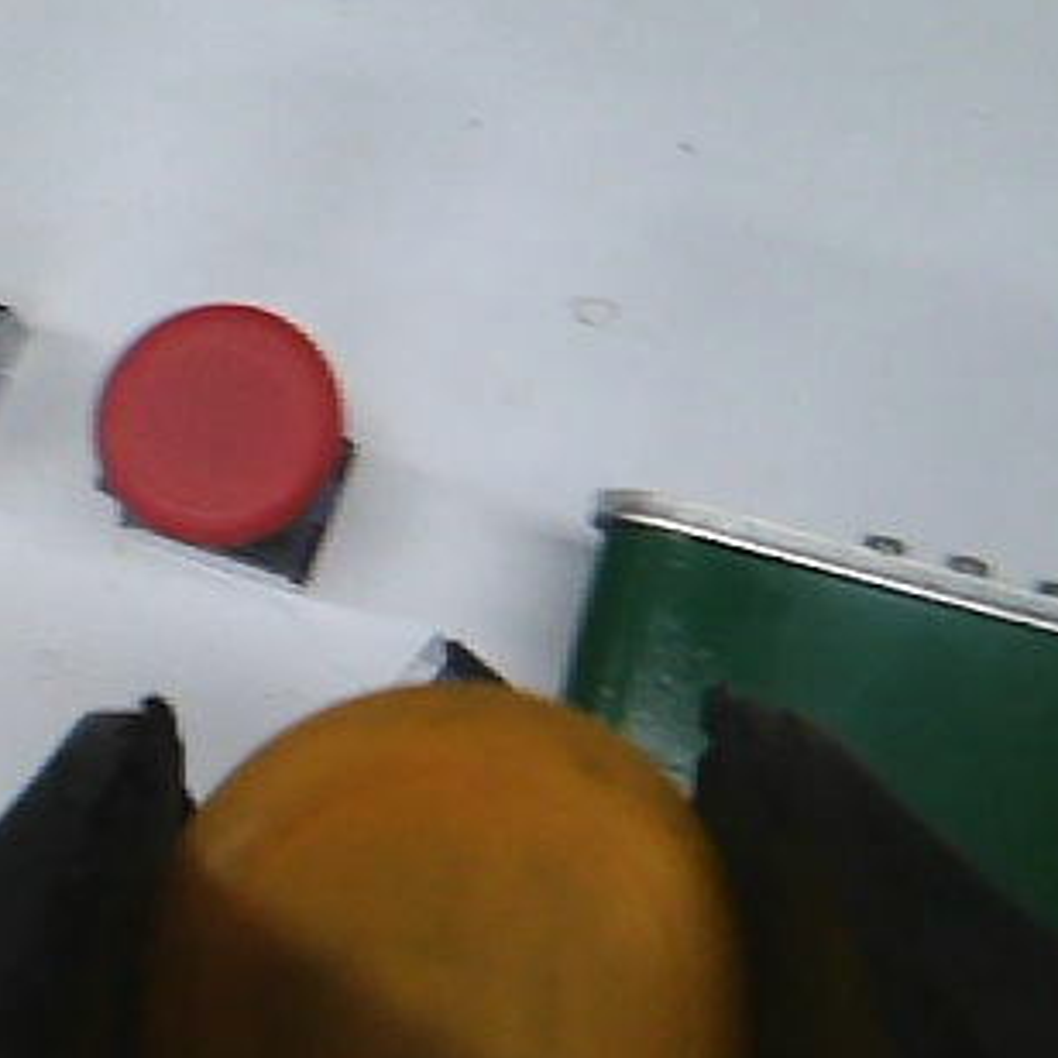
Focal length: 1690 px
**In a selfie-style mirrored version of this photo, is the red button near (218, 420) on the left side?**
No

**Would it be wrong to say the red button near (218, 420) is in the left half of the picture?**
No

